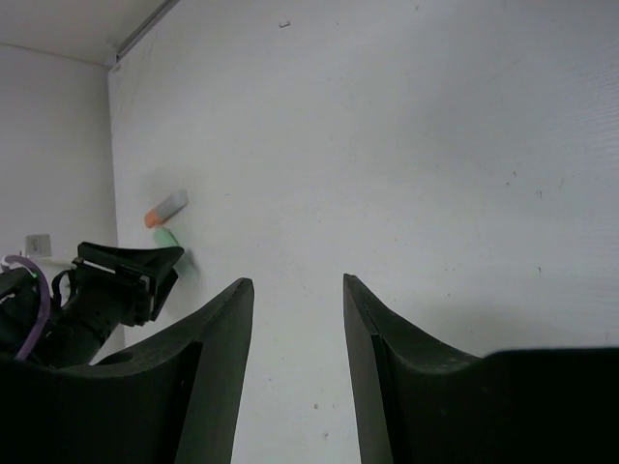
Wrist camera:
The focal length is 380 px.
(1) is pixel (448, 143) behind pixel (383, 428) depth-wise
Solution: Yes
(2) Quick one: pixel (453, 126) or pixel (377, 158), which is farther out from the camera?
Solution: pixel (377, 158)
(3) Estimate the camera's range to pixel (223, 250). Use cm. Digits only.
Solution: 46.4
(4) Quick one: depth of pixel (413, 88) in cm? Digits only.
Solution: 27.3
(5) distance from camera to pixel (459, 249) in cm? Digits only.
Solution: 25.6
